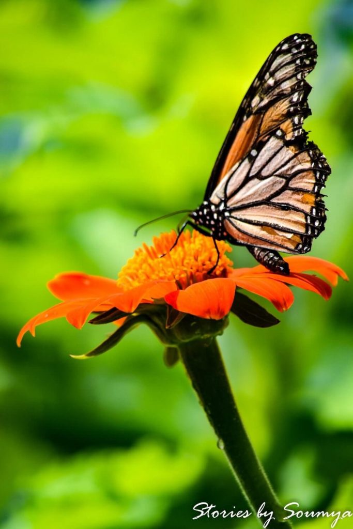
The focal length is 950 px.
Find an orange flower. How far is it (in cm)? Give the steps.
Pixel: (181, 286)
Endpoints: (22, 329), (342, 273)
Size in the image = √((342 − 22)² + (329 − 273)²) = 325 px
Physical size ≈ 6.2 cm
Distance = focal length × physical size ÷ size in the image = 950 × 6.2 ÷ 325 = 18.1 cm
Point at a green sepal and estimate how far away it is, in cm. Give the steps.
Pixel: (112, 338)
Endpoints: (76, 359), (144, 316)
Size in the image = √((144 − 76)² + (359 − 316)²) = 80 px
Physical size ≈ 1.5 cm
Distance = focal length × physical size ÷ size in the image = 950 × 1.5 ÷ 80 = 17.8 cm
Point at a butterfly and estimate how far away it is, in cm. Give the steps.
Pixel: (267, 167)
Endpoints: (255, 258), (297, 33)
Size in the image = √((297 − 255)² + (258 − 33)²) = 229 px
Physical size ≈ 5.0 cm
Distance = focal length × physical size ÷ size in the image = 950 × 5.0 ÷ 229 = 20.7 cm
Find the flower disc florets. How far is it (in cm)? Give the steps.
Pixel: (175, 261)
Endpoints: (120, 270), (230, 250)
Size in the image = √((230 − 120)² + (270 − 250)²) = 112 px
Physical size ≈ 2.3 cm
Distance = focal length × physical size ÷ size in the image = 950 × 2.3 ÷ 112 = 19.5 cm
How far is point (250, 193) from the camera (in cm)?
21.3
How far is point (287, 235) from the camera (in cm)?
20.2
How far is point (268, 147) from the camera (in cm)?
20.8
